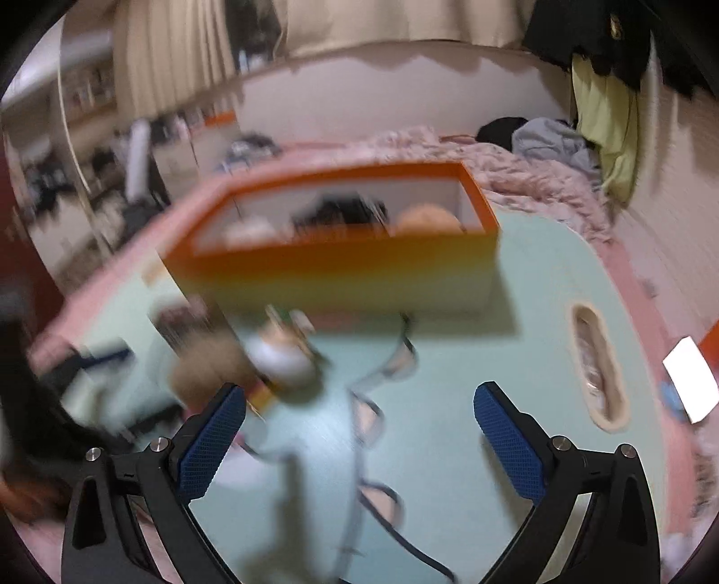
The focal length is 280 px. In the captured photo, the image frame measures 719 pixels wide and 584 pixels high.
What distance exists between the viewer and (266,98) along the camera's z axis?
37.61 inches

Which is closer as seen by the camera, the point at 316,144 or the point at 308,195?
the point at 308,195

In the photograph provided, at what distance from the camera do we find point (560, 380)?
14.9 cm

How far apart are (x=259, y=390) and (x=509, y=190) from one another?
0.89 m

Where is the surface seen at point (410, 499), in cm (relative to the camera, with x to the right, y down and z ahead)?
(2.7, 9.8, 11.7)

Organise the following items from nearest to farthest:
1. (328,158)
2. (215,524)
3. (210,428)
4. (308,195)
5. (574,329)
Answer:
(210,428), (215,524), (574,329), (308,195), (328,158)

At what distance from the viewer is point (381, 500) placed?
4.65 inches

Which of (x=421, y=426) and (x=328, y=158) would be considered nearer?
(x=421, y=426)

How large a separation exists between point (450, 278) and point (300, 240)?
3.86 inches

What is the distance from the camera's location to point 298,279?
0.625 ft

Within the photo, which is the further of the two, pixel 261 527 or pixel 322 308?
pixel 322 308

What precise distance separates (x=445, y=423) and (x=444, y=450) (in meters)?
0.02

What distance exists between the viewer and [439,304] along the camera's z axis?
0.613 feet

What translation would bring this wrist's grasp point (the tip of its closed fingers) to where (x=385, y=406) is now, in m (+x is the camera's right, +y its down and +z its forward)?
(0.015, 0.023, 0.031)

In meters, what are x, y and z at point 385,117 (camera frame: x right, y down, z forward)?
(0.132, -0.933, 1.128)

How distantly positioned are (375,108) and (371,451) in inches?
56.14

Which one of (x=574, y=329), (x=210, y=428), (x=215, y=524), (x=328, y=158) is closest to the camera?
(x=210, y=428)

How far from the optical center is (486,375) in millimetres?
165

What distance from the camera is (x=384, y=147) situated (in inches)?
40.79

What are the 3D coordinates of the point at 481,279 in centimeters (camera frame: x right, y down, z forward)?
(7.9, -1.8, 16.6)

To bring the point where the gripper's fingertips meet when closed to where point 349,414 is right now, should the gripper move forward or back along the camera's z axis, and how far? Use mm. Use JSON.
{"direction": "forward", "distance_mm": 30}

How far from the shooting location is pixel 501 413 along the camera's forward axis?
8.4 centimetres

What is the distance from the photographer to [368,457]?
0.453 feet

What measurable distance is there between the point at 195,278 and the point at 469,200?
244 mm

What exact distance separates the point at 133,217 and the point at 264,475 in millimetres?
1359

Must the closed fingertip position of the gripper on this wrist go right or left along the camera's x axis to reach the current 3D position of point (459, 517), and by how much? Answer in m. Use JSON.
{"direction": "right", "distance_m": 0.050}

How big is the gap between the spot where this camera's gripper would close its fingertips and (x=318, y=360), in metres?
0.07
